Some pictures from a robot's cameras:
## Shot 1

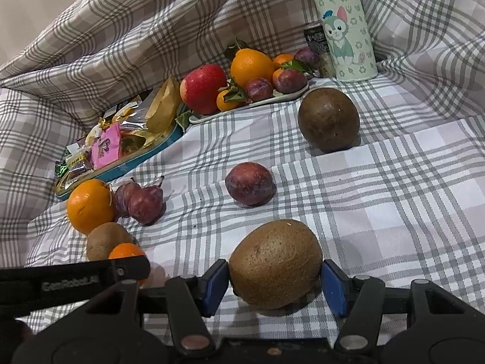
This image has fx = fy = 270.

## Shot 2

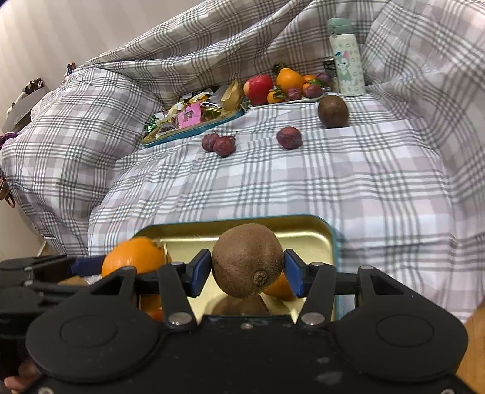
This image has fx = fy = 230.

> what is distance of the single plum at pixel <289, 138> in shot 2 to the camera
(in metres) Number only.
0.364
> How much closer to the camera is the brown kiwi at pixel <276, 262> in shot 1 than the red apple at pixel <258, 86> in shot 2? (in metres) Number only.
0.373
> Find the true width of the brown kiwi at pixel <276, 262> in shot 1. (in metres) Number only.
0.050
